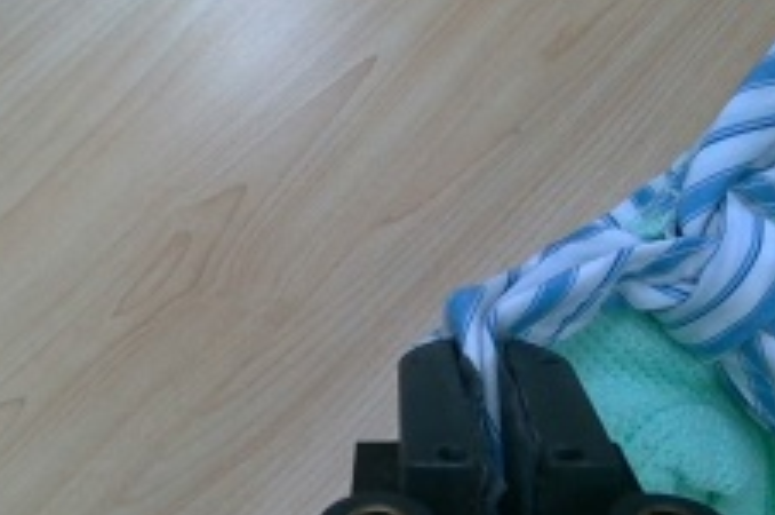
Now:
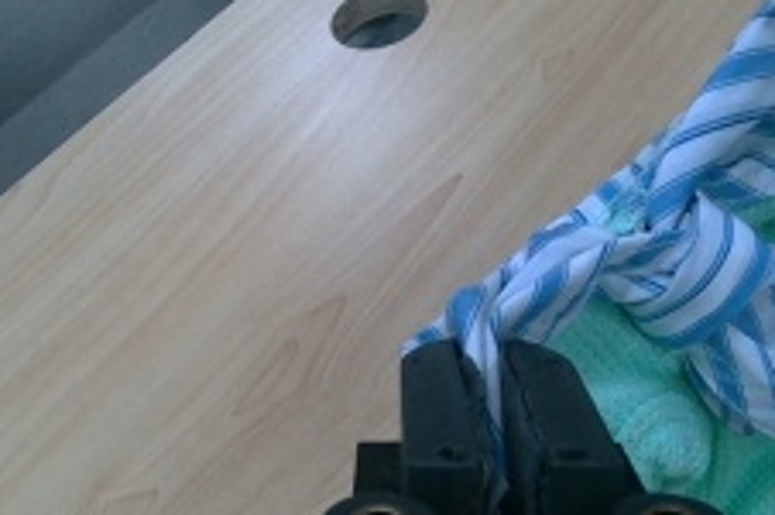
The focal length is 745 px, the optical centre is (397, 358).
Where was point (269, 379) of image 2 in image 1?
[156, 275]
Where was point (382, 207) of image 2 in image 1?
[288, 89]
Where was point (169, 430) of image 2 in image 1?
[39, 332]
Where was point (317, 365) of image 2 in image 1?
[211, 260]
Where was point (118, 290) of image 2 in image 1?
out of view
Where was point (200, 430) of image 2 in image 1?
[75, 332]
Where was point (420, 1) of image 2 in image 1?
out of view
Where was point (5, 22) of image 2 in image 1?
out of view
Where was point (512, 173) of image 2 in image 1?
[433, 56]
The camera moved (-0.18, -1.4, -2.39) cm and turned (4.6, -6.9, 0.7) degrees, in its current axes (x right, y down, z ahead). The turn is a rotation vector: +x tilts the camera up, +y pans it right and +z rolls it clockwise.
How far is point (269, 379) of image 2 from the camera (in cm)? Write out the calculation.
Same point in image 1: (156, 275)
Lens distortion: small
Without the rotation = (156, 275) rotated by (-4.6, 6.9, -0.7) degrees = (252, 339)
Shift in y = 339 - 379 = -40 px
Pixels from centre = 339 - 358 = -19 px
Depth = (focal length * move down - pixels from centre * move ahead) / shift = (745 * (-1.4) - (-19) * (-2.39)) / (-40) = (-1043 - 45.41) / (-40) = -1088.41 / (-40) = 27.2 cm
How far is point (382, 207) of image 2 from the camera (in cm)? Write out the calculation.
Same point in image 1: (288, 89)
Lens distortion: small
Without the rotation = (288, 89) rotated by (-4.6, 6.9, -0.7) degrees = (377, 158)
Shift in y = 158 - 207 = -49 px
Pixels from centre = 158 - 358 = -200 px
Depth = (focal length * move down - pixels from centre * move ahead) / shift = (745 * (-1.4) - (-200) * (-2.39)) / (-49) = (-1043 - 478) / (-49) = -1521 / (-49) = 31.0 cm
